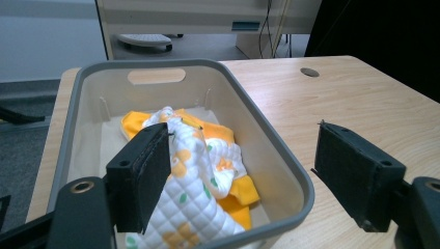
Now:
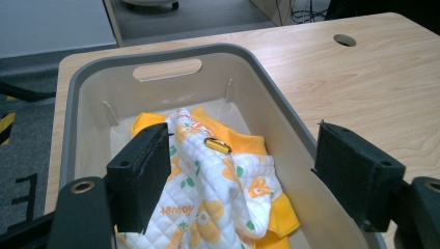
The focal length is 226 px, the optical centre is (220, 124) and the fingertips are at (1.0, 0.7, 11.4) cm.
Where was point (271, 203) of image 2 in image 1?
[235, 178]
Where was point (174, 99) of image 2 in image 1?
[160, 103]
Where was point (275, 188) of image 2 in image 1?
[240, 169]
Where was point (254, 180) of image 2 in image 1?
[222, 159]
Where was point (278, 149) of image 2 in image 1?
[245, 141]
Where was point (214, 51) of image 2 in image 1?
[196, 64]
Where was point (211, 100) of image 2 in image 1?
[192, 107]
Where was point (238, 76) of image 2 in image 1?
[215, 86]
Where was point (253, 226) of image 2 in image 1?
[216, 184]
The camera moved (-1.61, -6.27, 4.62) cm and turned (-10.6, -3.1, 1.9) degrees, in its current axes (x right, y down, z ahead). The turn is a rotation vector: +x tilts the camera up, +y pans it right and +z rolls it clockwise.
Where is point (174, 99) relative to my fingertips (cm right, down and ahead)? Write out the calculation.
Match in image 1: (160, 103)
Lens distortion: small
Without the rotation = (160, 103) rotated by (10.6, 3.1, -1.9) degrees = (170, 62)
Parallax in y = 62 - 99 = -37 px
Pixels from centre = 62 - 124 = -62 px
Depth = (focal length × move down - pixels from centre × move ahead) / parallax = (226 × (-6.27) - (-62) × 4.62) / (-37) = (-1417.02 - (-286.44)) / (-37) = -1130.58 / (-37) = 30.6 cm
Right of the camera ≈ -6.1 cm
Down from the camera ≈ -3.5 cm
Offset = (right, down, depth) - fingertips = (-6.1, -3.5, 30.6) - (1.0, 0.7, 11.4) = (-7.1, -4.2, 19.2) cm
Would closing now pinch that exact spot? no
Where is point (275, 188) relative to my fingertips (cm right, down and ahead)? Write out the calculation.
Match in image 1: (240, 169)
Lens distortion: small
Without the rotation = (240, 169) rotated by (10.6, 3.1, -1.9) degrees = (253, 126)
Parallax in y = 126 - 188 = -62 px
Pixels from centre = 126 - 124 = 2 px
Depth = (focal length × move down - pixels from centre × move ahead) / parallax = (226 × (-6.27) - 2 × 4.62) / (-62) = (-1417.02 - 9.24) / (-62) = -1426.26 / (-62) = 23.0 cm
Right of the camera = (x - centre x) × depth / focal length = (275 - 220) × 23.0 / 226 = 5.6 cm
Down from the camera = (y - centre y) × depth / focal length = (188 - 124) × 23.0 / 226 = 6.5 cm
Offset = (right, down, depth) - fingertips = (5.6, 6.5, 23.0) - (1.0, 0.7, 11.4) = (4.6, 5.8, 11.6) cm
Would closing now pinch that exact spot? no
